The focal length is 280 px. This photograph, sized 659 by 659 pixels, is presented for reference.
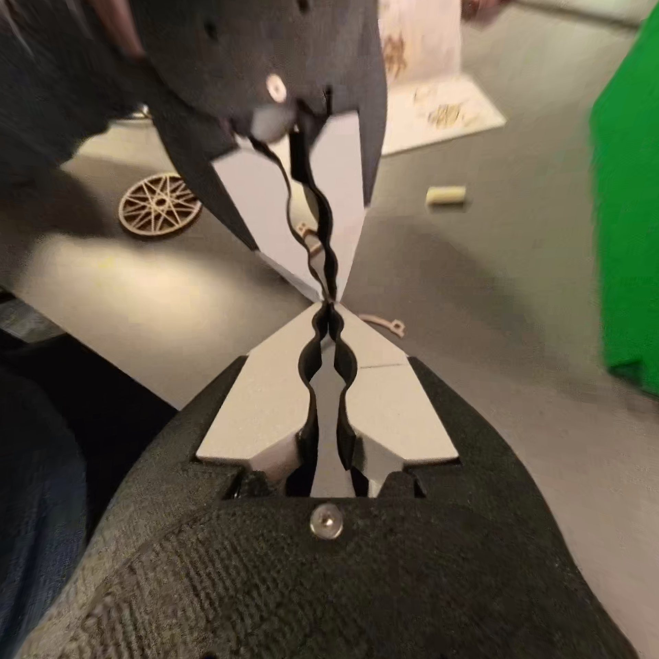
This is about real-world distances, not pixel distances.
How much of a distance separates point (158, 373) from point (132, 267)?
0.089 m

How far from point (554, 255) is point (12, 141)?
0.381 meters

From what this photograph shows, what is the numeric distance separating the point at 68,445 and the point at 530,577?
31.0cm

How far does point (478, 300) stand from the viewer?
7.48 inches

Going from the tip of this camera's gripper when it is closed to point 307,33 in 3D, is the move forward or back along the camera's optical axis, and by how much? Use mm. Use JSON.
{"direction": "back", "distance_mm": 62}

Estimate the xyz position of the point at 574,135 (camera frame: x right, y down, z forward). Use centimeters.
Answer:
(22.3, -17.7, 25.2)

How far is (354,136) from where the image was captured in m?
0.120

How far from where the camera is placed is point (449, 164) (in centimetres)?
24.1

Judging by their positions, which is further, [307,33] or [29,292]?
[29,292]

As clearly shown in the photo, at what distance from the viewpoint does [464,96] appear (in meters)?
0.275

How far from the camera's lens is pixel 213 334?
0.602ft

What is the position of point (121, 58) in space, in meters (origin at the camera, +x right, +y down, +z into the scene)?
(-0.098, -0.127, 0.130)

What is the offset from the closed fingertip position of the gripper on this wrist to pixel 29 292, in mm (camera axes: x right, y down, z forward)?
(-215, -13, 45)

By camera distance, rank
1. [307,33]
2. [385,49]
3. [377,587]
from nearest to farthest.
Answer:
[377,587], [307,33], [385,49]

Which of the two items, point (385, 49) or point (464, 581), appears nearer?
point (464, 581)

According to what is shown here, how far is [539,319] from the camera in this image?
184 mm

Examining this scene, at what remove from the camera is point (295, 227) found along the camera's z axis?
218mm

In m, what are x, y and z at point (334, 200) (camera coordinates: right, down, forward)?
(0.002, -0.062, 0.134)

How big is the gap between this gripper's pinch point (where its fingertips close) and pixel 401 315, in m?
0.060

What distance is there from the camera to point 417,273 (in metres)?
0.199

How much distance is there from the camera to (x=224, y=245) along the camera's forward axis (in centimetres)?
21.2

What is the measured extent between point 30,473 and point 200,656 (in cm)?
25.5

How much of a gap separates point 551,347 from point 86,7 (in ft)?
0.951

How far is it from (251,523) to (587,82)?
0.460 meters

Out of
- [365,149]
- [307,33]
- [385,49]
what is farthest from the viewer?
[385,49]

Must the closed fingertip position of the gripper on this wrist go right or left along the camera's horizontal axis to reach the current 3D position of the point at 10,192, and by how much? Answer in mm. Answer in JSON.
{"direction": "left", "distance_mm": 273}

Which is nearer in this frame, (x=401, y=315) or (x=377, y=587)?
(x=377, y=587)
